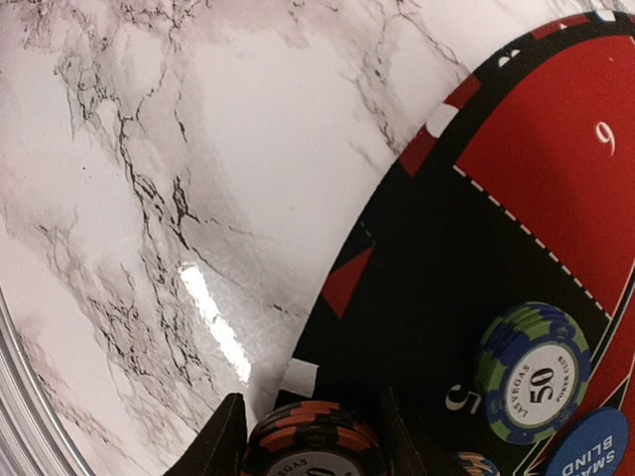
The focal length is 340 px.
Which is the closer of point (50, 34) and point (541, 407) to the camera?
point (541, 407)

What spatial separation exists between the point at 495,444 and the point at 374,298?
0.236ft

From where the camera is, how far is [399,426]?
0.240 ft

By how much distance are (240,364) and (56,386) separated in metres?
0.088

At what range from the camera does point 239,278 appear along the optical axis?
0.346 feet

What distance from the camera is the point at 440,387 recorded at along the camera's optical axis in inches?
3.78

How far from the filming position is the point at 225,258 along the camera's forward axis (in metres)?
0.106

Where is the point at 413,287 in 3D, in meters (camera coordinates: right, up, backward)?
(0.031, -0.016, -0.099)

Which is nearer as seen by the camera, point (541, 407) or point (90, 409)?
point (541, 407)

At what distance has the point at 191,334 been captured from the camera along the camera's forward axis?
0.346ft

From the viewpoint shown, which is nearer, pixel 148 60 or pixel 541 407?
pixel 541 407

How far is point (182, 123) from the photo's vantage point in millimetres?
111

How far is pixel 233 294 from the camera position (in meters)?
0.105

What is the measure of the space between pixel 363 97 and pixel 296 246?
0.054 m

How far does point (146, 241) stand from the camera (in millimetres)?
109

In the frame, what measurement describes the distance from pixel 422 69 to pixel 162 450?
0.550 ft

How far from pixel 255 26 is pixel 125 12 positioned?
2.69 inches

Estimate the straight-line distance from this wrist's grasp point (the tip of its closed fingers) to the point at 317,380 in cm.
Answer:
0.9

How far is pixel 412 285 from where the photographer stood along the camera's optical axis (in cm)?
9.9

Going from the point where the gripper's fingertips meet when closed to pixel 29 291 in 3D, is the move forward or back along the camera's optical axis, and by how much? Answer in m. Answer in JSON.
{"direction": "forward", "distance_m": 0.018}

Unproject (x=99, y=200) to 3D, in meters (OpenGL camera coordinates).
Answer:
(-0.078, 0.013, -0.112)

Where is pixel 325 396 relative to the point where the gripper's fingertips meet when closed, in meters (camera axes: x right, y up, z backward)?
(0.004, 0.002, -0.005)

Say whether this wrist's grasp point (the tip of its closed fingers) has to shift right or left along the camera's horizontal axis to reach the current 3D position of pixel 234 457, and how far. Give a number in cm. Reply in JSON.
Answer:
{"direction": "left", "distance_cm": 2.2}

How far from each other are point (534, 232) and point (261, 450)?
4.18 inches

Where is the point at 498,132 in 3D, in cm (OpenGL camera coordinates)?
(6.4, 3.5, -10.1)
